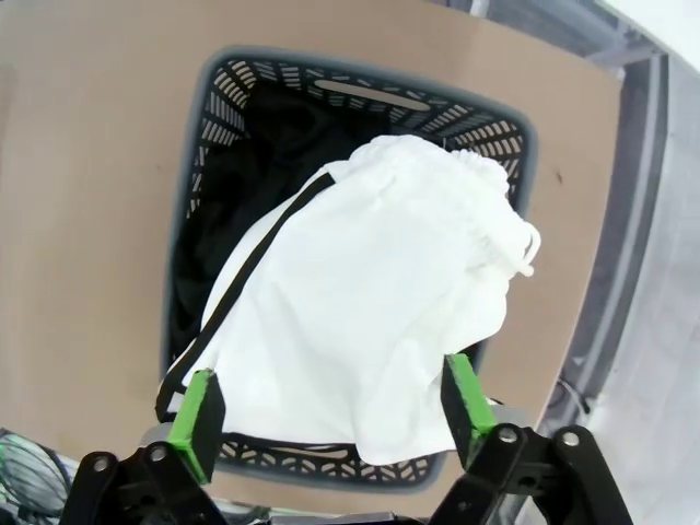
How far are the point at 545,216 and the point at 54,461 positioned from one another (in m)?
0.915

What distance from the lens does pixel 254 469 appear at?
28.0 centimetres

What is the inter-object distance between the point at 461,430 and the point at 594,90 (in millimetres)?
413

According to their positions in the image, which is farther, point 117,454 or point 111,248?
point 117,454

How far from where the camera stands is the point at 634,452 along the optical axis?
1.099 m

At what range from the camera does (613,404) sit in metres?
1.289

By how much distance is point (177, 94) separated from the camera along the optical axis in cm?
32.5

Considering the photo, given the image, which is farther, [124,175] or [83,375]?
[83,375]

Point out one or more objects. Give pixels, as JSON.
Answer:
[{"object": "shorts", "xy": [372, 317]}]

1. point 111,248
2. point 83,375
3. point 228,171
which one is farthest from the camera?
point 83,375

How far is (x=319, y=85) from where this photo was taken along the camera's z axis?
0.858 ft

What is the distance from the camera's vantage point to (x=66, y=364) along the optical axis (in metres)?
0.378

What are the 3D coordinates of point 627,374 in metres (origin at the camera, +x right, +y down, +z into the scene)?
(1.084, 0.402, 1.256)

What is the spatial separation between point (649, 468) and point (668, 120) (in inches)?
53.10

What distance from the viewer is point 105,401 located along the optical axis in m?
0.392

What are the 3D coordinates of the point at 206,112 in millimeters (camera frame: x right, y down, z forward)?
(-91, -101, 226)

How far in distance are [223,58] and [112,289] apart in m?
0.272

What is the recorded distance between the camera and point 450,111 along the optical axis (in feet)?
0.843
